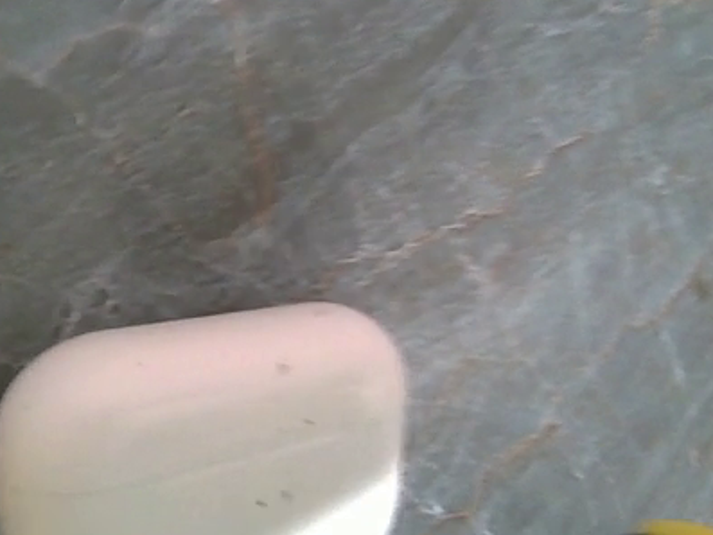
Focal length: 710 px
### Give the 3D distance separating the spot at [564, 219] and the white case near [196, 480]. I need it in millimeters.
102 mm

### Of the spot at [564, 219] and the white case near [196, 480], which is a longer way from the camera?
the spot at [564, 219]

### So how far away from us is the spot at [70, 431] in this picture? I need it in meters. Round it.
0.08 m

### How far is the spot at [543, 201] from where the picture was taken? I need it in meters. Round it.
0.15 m

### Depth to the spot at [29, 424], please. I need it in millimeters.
77 mm

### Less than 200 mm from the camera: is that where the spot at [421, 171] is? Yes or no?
yes

